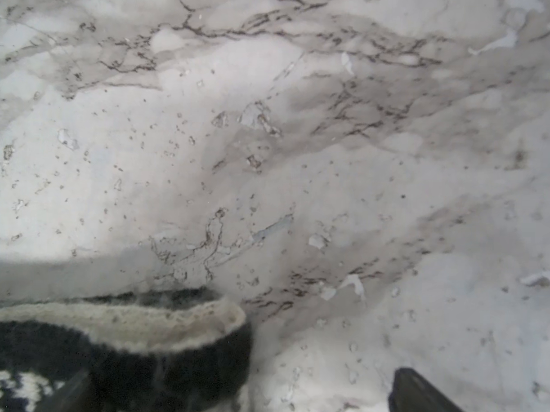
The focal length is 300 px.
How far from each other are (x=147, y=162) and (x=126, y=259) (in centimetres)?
4.0

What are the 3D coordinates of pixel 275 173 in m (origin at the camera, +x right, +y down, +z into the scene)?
(0.000, -0.012, 0.123)

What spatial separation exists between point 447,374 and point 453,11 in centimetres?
12.4

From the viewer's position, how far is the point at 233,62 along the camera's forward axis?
0.126m

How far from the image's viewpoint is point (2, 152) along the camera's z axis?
0.130 m

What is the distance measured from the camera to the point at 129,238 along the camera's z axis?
124 mm

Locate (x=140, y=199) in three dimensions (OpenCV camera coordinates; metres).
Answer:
(-0.059, -0.003, 0.125)

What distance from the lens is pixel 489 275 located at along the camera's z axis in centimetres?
11.7

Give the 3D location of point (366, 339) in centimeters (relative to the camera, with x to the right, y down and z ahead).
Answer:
(3.3, 4.7, 11.7)

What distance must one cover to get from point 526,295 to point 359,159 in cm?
7.2

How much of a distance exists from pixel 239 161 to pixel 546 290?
0.383 feet

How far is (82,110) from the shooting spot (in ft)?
0.422

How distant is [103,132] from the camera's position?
128mm

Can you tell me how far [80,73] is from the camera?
13.0 centimetres

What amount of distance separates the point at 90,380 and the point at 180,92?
0.347 ft

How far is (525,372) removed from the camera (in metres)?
0.115

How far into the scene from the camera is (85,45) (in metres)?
0.130

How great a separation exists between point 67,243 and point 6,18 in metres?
0.107
